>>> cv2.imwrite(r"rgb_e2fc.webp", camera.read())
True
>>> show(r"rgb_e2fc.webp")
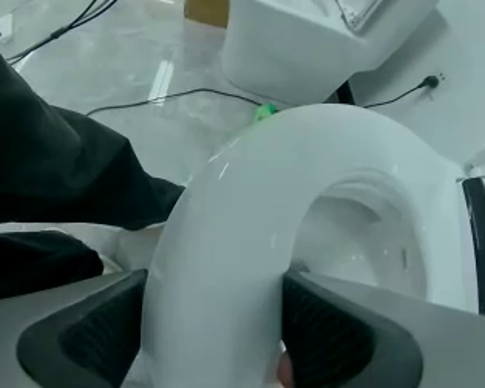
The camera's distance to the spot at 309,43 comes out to 64.5 cm.
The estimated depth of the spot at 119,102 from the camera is 74.0 cm.
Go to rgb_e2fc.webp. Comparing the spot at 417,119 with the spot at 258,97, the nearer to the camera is the spot at 417,119.
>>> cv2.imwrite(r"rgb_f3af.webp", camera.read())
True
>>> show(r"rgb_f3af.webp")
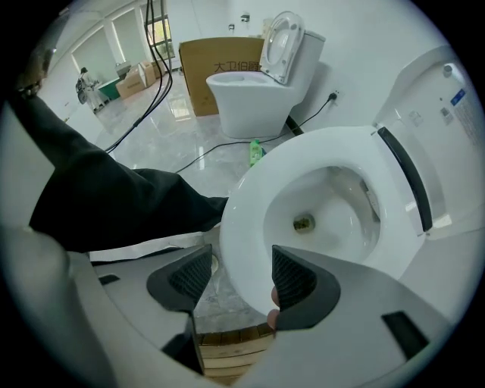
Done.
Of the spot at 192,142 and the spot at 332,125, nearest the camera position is the spot at 332,125.
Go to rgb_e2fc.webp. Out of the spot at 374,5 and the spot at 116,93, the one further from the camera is the spot at 116,93.
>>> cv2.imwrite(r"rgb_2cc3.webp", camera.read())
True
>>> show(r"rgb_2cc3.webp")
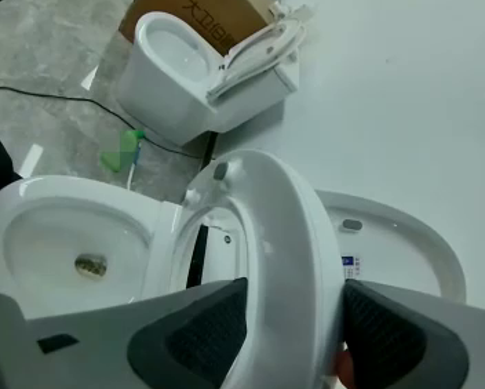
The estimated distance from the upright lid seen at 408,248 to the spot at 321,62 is 91.9 cm.
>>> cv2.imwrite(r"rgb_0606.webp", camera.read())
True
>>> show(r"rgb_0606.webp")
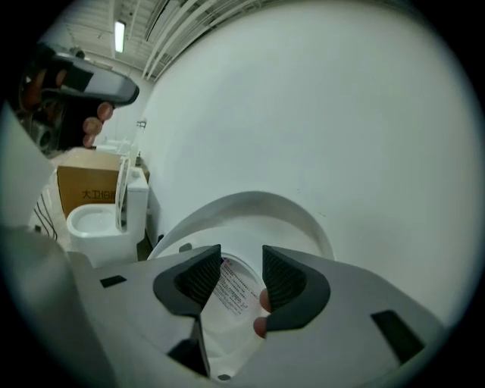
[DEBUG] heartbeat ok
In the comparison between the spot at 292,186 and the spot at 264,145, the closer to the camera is the spot at 292,186.
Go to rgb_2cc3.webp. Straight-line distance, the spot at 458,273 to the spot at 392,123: 43.2 cm.
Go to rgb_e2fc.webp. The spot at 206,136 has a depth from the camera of 80.5 cm.
